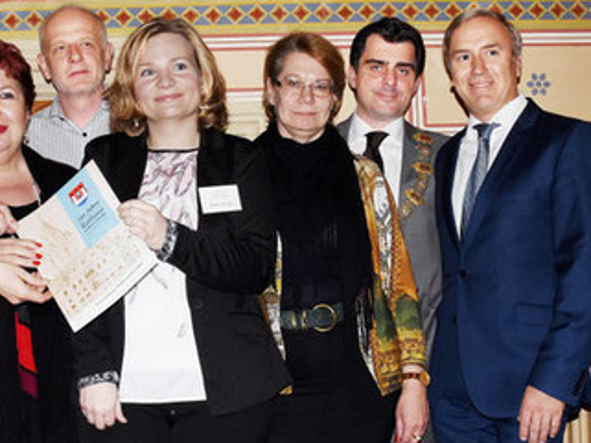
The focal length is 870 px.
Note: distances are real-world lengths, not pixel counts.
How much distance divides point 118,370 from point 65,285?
0.25 metres

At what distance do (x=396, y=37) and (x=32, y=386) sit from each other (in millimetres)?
1645

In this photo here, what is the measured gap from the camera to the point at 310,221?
8.25 ft

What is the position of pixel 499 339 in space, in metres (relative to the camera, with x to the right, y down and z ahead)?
(0.60, 0.35, 2.62)

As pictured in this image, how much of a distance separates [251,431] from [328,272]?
53 centimetres

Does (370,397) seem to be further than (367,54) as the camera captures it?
No

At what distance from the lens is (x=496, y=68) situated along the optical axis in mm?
2867

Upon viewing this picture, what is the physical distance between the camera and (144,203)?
2.12 m

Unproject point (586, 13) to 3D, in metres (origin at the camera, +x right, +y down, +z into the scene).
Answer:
(1.31, -0.94, 4.14)

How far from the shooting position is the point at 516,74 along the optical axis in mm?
2944

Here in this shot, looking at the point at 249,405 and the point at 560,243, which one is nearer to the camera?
the point at 249,405

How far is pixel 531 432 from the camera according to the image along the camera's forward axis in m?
2.57

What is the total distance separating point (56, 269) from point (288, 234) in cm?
70

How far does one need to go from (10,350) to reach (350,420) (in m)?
0.96

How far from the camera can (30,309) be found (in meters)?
2.18

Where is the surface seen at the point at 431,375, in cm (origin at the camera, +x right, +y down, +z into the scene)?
(44, 50, 284)

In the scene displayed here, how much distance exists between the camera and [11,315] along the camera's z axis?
2.12 m

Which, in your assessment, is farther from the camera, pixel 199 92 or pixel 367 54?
pixel 367 54

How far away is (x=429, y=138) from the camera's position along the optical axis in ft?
10.2

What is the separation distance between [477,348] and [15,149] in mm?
1469

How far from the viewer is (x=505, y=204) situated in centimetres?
268
